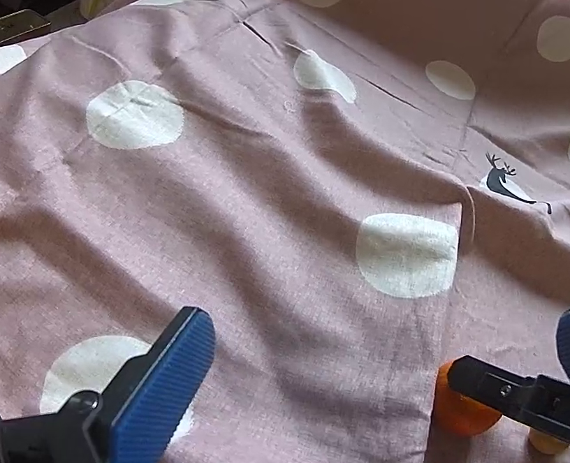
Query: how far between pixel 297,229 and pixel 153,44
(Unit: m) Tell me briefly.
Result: The real-world distance between pixel 297,229 and pixel 153,44 is approximately 0.198 m.
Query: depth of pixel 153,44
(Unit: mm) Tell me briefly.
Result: In this image, the depth of pixel 153,44 is roughly 315 mm.
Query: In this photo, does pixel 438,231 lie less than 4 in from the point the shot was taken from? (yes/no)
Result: no
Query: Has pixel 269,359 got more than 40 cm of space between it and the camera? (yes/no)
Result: no
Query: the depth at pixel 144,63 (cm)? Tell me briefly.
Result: Pixel 144,63 is at a depth of 30.0 cm.
